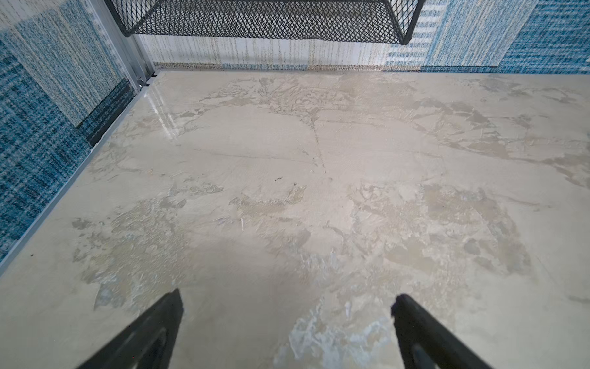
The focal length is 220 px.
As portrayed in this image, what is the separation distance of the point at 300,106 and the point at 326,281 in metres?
0.22

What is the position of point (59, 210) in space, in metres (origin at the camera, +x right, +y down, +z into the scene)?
(-0.226, 0.023, 0.201)

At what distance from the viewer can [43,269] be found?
0.556ft

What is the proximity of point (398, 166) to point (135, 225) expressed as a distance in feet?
0.87

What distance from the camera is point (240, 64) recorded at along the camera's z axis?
37.7 cm

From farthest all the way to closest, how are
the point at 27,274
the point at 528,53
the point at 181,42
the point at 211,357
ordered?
the point at 528,53, the point at 181,42, the point at 27,274, the point at 211,357

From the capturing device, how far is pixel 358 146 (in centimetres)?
25.8

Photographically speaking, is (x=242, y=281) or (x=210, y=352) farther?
(x=242, y=281)

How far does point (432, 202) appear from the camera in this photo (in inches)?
8.45

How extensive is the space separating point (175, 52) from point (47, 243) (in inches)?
12.60

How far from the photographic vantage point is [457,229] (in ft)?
0.65

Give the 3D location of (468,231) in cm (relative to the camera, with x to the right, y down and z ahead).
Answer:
(15.1, 3.8, 19.8)

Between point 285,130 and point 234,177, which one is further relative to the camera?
point 285,130

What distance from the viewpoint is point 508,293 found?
16.9 cm

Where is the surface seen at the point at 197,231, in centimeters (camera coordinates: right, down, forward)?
(-8.7, 3.9, 19.2)

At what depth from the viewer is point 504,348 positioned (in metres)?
0.15

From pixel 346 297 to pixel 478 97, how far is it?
1.091ft

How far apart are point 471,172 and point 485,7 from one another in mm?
278

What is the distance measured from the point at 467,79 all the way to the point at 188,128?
0.42 meters

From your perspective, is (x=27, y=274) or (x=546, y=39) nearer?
(x=27, y=274)

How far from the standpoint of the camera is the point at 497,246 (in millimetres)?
190

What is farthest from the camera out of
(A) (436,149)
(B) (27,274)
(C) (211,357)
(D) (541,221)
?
(A) (436,149)

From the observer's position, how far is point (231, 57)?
0.38 metres
